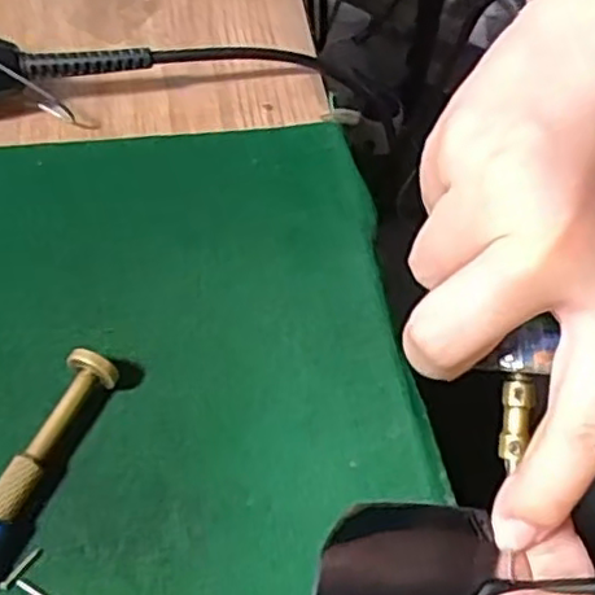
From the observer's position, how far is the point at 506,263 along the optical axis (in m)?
0.177

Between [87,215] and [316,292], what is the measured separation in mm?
88

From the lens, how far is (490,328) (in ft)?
0.582

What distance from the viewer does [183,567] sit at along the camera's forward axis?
0.715ft

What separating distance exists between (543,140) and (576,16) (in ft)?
0.121

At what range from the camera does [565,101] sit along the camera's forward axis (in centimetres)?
17.8

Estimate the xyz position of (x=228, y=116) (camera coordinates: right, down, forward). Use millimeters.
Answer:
(-28, -74, 311)

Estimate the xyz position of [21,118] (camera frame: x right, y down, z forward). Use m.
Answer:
(-0.109, -0.071, 0.301)

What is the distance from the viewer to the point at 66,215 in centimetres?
27.7

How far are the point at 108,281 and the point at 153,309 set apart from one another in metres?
0.020

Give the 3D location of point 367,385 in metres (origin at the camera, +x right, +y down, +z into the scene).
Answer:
(0.022, 0.027, 0.245)

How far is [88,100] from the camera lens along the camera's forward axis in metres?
0.309

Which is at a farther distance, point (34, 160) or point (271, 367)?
point (34, 160)

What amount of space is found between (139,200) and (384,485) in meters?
0.134

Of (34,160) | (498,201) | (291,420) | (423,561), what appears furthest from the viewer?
(34,160)

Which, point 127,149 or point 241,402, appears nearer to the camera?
point 241,402

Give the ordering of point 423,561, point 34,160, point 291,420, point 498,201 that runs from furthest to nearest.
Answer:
point 34,160 → point 291,420 → point 423,561 → point 498,201

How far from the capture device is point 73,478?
228 mm

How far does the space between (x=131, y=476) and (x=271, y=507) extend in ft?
0.136

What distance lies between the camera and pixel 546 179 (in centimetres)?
17.3

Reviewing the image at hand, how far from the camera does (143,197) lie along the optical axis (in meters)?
0.283

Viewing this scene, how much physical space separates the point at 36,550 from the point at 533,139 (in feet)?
0.552

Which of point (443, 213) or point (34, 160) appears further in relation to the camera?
point (34, 160)
